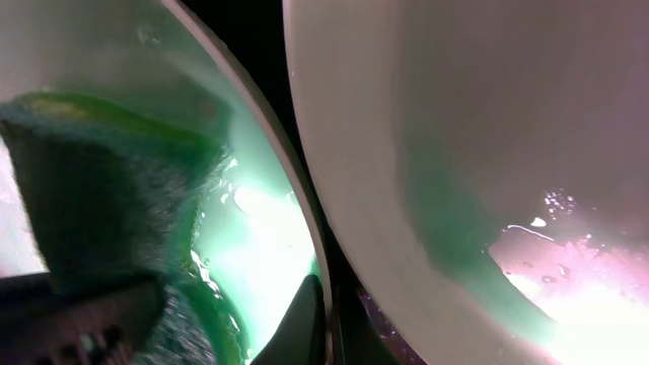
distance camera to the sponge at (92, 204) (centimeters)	8.6
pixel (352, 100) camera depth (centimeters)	7.1
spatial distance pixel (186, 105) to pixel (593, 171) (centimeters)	9.6
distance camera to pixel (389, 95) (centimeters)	7.0
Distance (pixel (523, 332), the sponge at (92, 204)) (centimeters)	11.6
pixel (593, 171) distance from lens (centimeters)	6.6
